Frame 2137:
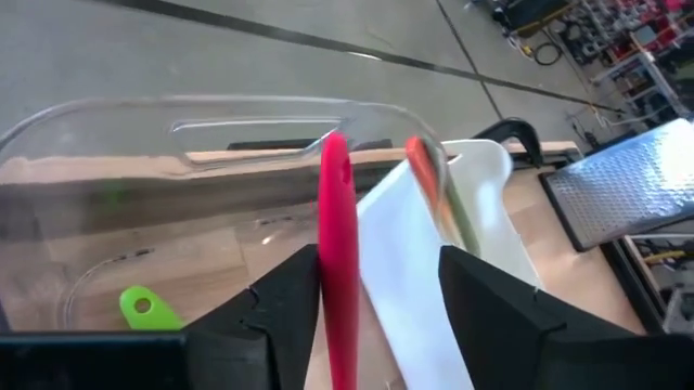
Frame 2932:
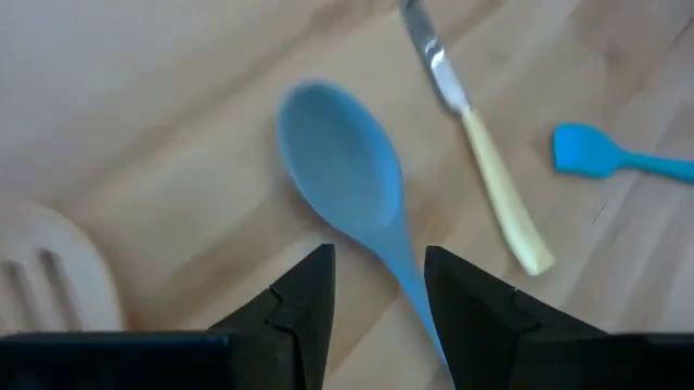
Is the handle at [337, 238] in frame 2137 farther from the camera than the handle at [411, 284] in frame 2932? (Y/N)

N

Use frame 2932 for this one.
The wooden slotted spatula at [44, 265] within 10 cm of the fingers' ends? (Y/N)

N

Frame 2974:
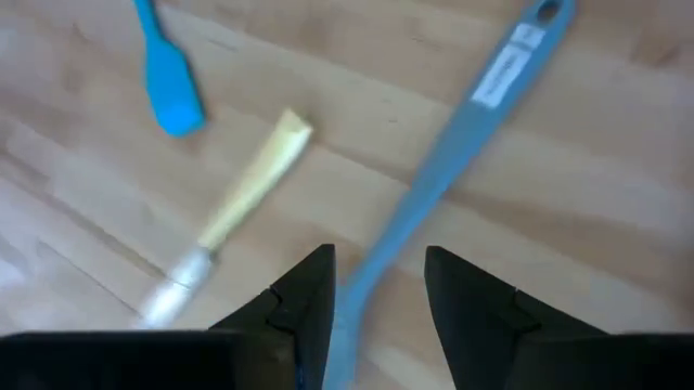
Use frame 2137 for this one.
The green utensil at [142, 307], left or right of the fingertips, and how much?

left 10.6 cm

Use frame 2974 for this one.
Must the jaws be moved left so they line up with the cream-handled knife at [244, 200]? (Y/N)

Y

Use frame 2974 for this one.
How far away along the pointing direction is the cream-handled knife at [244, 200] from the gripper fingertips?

around 10.7 cm

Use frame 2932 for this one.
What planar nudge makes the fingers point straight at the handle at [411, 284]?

right 2.1 cm and down 4.6 cm

